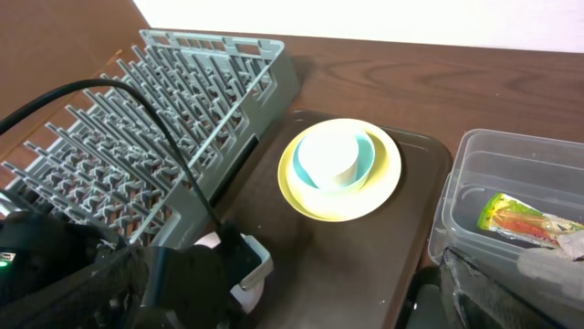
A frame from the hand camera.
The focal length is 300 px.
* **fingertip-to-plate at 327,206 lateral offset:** right: 5.2 centimeters
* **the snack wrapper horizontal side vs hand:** right
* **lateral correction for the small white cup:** right: 5.0 centimeters
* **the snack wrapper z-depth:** 33.4 centimeters
